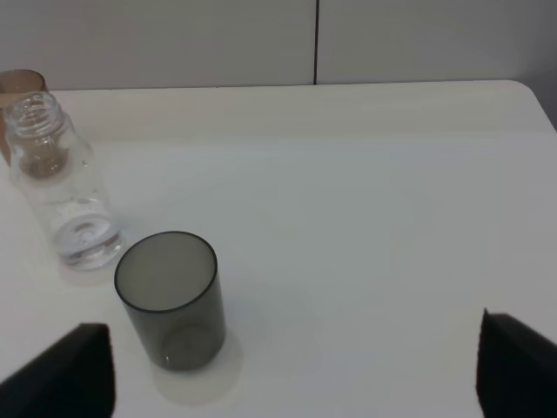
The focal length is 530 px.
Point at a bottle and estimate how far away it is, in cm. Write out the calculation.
Position in the image: (60, 200)
Opposite edges: (14, 103), (110, 259)
Span in the image = √((110 - 14)² + (259 - 103)²) = 183 px
True span ≈ 15.1 cm
Depth = focal length · true span / span in the image = 530 · 15.1 / 183 = 43.7 cm
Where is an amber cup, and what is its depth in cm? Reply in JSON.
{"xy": [22, 83], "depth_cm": 53.3}
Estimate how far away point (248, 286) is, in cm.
44.4
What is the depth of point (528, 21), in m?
0.620
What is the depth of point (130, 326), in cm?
41.9
